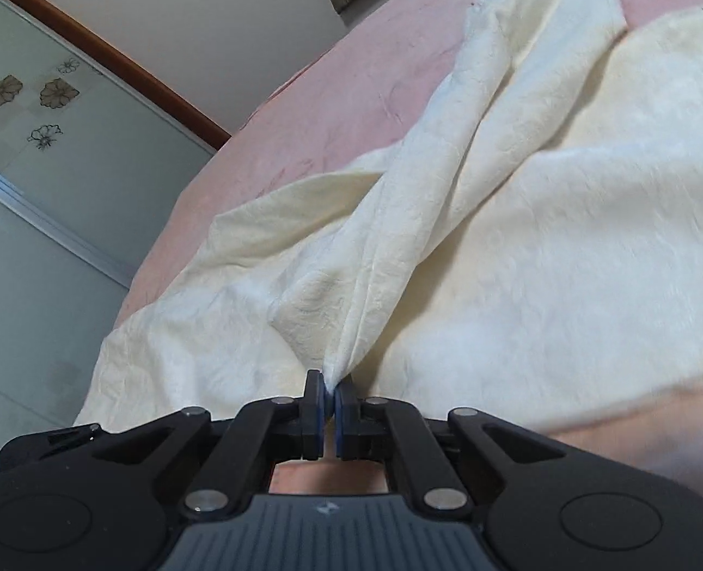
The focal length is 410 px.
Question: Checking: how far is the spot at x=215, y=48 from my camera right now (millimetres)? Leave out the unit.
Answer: 1405

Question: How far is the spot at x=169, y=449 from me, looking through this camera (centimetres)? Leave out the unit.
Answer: 7.0

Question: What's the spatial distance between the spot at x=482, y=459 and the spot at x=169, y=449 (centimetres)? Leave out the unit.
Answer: 6.2

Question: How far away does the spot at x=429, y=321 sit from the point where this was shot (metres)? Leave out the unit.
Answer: 0.170

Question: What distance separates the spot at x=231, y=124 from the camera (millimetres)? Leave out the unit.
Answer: 1687

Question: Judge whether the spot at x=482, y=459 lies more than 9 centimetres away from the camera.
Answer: No

